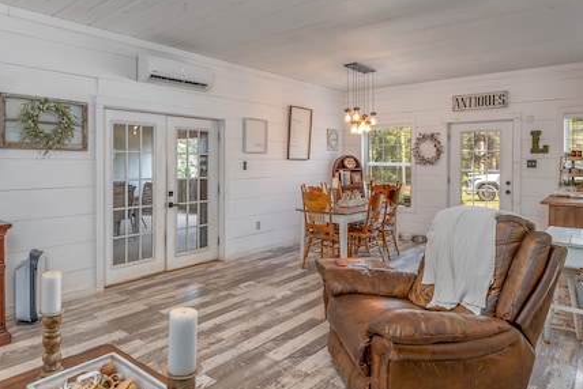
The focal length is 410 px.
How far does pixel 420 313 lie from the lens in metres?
2.09

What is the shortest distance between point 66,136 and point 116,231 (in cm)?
114

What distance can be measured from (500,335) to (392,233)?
3.65 metres

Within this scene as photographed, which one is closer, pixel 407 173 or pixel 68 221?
pixel 68 221

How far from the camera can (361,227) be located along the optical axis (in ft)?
17.3

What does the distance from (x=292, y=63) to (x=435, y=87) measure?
2549mm

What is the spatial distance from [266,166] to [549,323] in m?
3.61

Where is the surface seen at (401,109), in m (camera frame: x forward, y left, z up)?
(6.87, -1.74, 1.40)

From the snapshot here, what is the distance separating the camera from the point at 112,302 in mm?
3661

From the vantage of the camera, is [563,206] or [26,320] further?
[563,206]

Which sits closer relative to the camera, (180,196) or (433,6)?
(433,6)

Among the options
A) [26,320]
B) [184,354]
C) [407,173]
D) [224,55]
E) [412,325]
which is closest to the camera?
[184,354]

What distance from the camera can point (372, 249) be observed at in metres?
5.96

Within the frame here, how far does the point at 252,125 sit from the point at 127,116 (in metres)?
1.86

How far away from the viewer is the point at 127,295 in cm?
386

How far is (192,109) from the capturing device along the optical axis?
4689mm

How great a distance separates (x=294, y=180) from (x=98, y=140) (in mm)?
3317

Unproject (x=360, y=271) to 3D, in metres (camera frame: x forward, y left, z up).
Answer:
(2.84, -0.44, -0.50)

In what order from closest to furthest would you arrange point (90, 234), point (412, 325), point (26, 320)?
point (412, 325) → point (26, 320) → point (90, 234)

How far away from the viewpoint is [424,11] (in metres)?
3.55

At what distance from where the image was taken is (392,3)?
3.33 m

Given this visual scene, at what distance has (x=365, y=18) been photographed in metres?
3.64

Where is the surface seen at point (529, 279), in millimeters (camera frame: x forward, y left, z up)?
(2293, -1184, -421)
